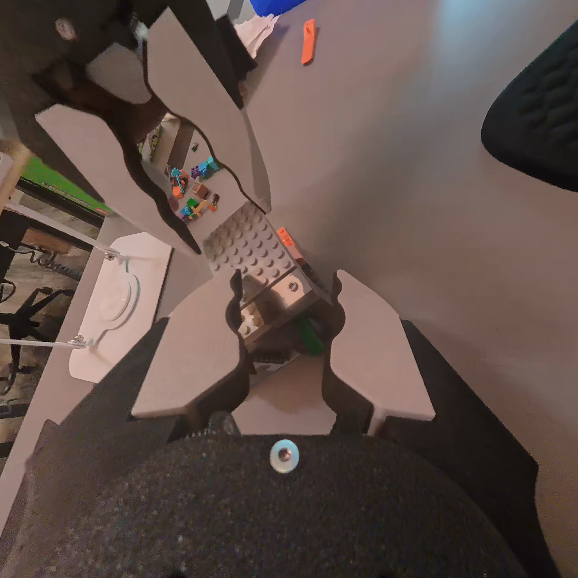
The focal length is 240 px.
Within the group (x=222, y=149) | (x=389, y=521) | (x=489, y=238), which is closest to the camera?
(x=389, y=521)

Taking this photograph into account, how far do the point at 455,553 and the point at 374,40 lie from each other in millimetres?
439

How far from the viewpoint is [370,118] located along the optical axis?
0.867ft

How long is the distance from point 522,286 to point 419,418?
0.168m

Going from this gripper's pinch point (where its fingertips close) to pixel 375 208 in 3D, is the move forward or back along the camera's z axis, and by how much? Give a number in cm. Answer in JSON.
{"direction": "forward", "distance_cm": 8.7}

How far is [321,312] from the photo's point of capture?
0.156 metres

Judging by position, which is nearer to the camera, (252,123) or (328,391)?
(328,391)

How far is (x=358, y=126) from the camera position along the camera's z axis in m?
0.268

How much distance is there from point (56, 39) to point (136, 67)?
0.033m

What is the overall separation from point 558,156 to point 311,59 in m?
0.320

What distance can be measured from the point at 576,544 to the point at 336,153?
0.332 meters

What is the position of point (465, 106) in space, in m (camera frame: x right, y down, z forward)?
(0.161, -0.166, 0.221)

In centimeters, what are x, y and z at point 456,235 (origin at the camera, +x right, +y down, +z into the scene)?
(13.3, -4.3, 19.3)

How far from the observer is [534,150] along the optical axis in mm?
173

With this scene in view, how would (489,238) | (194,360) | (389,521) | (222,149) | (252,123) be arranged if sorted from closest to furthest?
(389,521)
(194,360)
(222,149)
(489,238)
(252,123)

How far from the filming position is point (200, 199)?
0.355 meters

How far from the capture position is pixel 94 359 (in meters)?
0.342

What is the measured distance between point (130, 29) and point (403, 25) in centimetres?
33.5

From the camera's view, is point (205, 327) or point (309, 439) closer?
point (309, 439)

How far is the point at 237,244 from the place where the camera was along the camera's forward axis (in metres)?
0.159

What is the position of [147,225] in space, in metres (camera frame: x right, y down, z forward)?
(-0.083, -0.037, 0.142)

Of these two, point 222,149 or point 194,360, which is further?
point 222,149

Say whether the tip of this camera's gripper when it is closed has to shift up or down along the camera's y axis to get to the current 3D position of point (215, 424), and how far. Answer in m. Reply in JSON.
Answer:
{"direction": "down", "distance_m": 0.041}

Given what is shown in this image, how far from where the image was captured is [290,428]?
0.204 meters

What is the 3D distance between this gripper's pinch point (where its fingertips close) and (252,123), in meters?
0.320

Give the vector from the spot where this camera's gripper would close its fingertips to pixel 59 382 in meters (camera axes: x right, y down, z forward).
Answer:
(-0.349, 0.152, 0.226)

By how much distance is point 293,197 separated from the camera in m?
0.280
